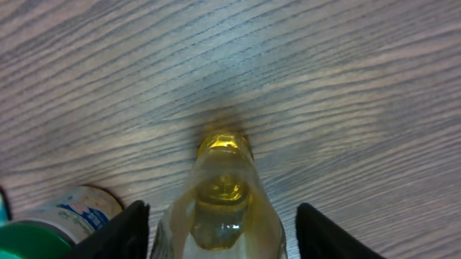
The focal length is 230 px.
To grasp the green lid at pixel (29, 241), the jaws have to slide left.
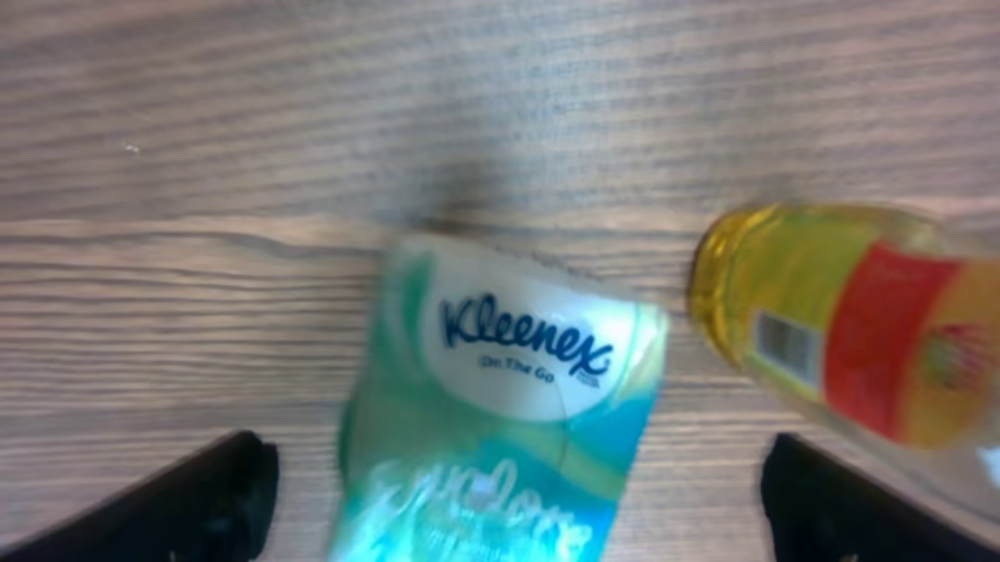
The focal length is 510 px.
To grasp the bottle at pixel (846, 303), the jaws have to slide right.
